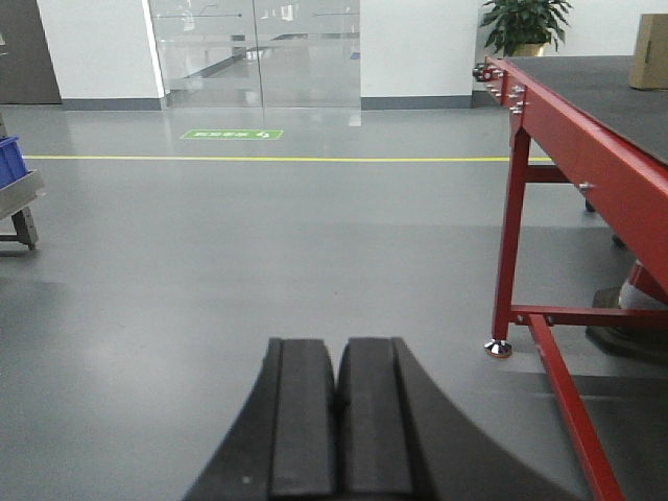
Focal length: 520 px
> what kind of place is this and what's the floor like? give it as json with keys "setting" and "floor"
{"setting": "indoor industrial or workshop-like space", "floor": "smooth, shiny grey"}
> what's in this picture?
a wide indoor space with a shiny grey floor, a red-framed table with a box on it at the right, a potted plant and glass panels at the back, and dark gripper fingers in front.
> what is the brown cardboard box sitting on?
it's on the dark top of the red-framed table.
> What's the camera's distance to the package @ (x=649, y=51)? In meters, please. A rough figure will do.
1.2 m.
